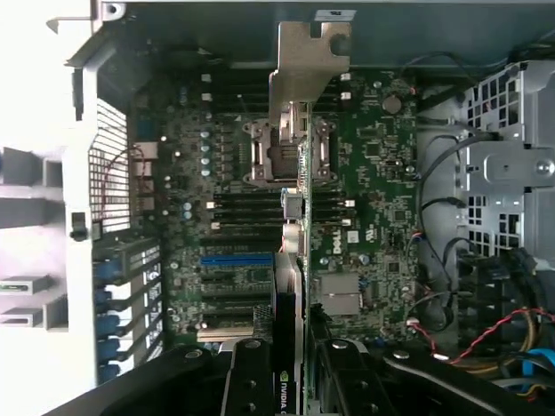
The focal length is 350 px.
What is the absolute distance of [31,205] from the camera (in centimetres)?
36.8

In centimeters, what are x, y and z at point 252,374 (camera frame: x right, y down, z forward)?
(-0.6, 4.2, 8.8)

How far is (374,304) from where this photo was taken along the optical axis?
0.394m

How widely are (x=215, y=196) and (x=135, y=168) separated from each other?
85 millimetres

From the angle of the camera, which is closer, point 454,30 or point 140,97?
point 454,30

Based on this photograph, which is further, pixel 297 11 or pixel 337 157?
pixel 337 157

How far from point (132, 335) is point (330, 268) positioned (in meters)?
0.210

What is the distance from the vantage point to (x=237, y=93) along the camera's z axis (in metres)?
0.380

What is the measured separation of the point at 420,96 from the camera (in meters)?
0.405

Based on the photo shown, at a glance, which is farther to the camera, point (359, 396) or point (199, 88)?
point (199, 88)

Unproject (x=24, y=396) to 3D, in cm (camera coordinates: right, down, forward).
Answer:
(-28.7, 21.3, 38.8)

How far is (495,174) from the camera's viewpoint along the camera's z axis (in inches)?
12.43

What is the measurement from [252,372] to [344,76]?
34.3cm

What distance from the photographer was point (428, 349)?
1.274ft

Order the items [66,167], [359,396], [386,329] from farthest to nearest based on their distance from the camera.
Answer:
1. [386,329]
2. [66,167]
3. [359,396]

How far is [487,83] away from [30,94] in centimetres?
50.2

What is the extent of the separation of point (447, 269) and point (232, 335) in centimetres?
25.0

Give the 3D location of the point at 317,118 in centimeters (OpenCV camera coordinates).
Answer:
(4.3, -9.8, 38.4)

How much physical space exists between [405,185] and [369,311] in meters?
0.148

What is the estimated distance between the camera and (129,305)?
0.283 metres

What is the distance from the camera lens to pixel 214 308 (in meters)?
0.385

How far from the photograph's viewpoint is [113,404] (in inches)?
2.92

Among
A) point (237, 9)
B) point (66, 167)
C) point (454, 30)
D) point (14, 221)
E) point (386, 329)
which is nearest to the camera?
point (66, 167)
